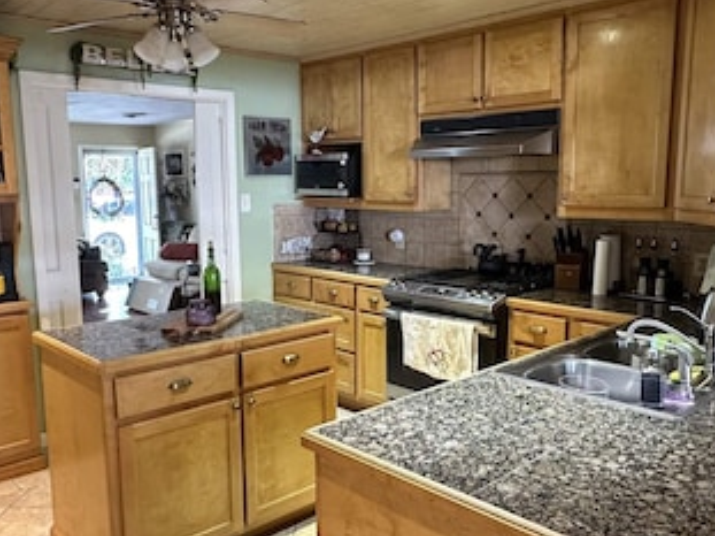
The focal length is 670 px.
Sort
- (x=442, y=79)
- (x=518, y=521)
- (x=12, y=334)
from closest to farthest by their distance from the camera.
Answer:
(x=518, y=521)
(x=12, y=334)
(x=442, y=79)

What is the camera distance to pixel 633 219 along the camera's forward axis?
3.28 metres

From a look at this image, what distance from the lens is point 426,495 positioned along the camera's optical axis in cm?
131

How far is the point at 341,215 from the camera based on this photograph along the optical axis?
495 cm

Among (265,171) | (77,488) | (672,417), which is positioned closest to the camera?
(672,417)

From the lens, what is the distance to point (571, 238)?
146 inches

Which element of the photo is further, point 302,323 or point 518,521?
point 302,323

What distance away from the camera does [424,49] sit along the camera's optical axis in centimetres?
398

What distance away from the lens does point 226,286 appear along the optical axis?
453 centimetres

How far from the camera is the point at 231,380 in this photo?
250cm

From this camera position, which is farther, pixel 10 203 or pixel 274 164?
pixel 274 164

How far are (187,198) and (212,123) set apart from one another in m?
4.74

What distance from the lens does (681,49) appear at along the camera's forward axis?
296 centimetres

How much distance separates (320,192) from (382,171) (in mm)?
521

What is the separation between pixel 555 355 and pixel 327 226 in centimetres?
289

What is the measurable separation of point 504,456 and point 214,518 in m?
1.53

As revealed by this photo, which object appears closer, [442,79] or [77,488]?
[77,488]

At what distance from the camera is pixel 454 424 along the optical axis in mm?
1605

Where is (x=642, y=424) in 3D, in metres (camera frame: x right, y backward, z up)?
(0.68, -1.61, -0.37)

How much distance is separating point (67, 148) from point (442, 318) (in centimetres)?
223

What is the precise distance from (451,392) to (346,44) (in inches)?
117

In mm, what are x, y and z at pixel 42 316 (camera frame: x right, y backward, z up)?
(-1732, -3644, -267)

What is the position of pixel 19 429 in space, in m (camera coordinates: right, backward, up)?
(-1.71, -3.34, -0.82)
